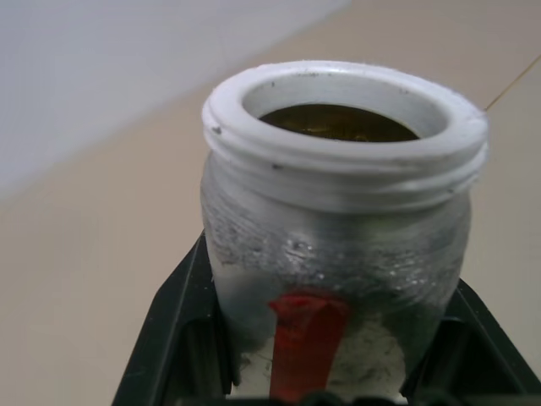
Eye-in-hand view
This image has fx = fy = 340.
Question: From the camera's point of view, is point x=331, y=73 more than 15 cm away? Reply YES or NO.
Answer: NO

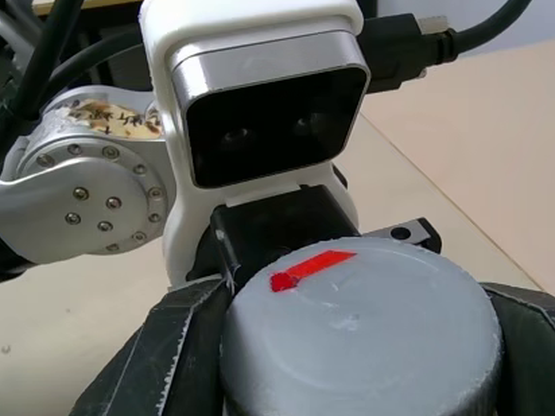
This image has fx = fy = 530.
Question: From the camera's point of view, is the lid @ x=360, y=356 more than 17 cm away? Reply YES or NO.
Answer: NO

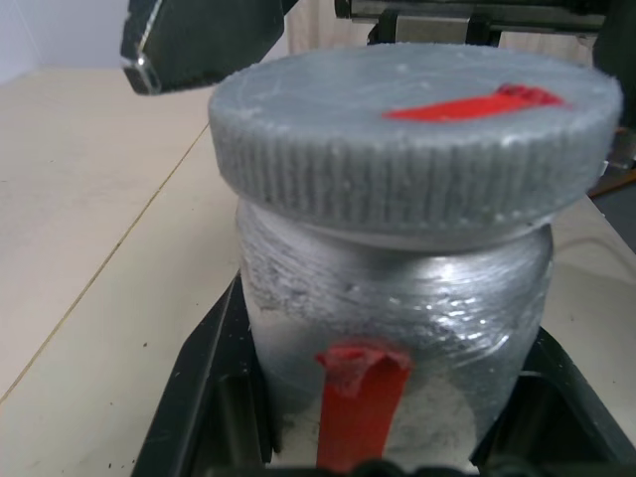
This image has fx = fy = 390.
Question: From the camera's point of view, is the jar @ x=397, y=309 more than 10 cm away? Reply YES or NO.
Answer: NO

